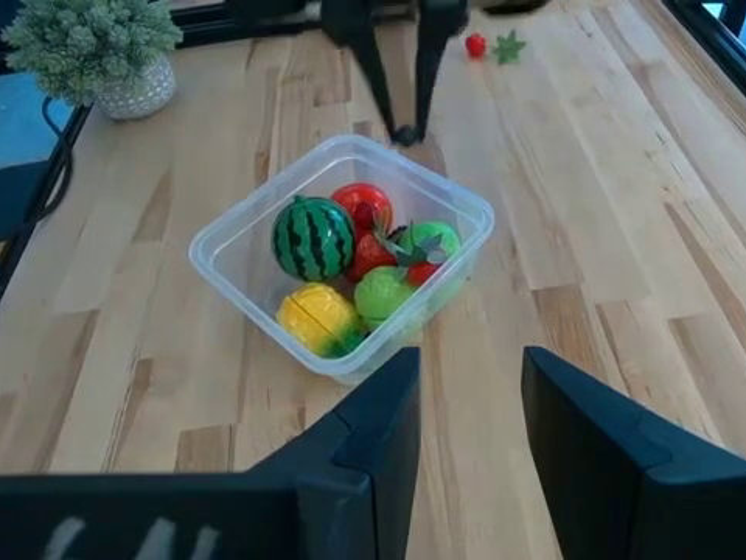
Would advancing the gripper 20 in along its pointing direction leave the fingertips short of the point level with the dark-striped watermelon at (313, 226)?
No

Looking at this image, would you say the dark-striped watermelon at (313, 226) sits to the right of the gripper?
No

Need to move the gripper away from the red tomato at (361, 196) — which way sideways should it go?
Right

